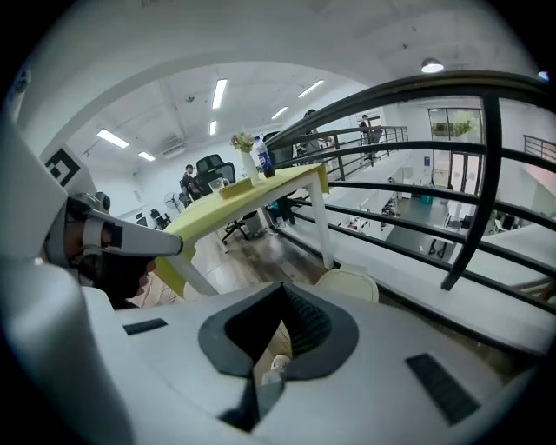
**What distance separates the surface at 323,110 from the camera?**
Depth: 51.2 cm.

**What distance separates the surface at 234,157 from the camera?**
Depth: 540.8 cm.

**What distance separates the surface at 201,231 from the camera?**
Depth: 40.8 cm.

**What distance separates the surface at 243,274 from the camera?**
Depth: 117.8 cm.

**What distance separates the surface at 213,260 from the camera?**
Depth: 156.2 cm.

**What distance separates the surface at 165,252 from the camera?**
Depth: 10.7 cm.

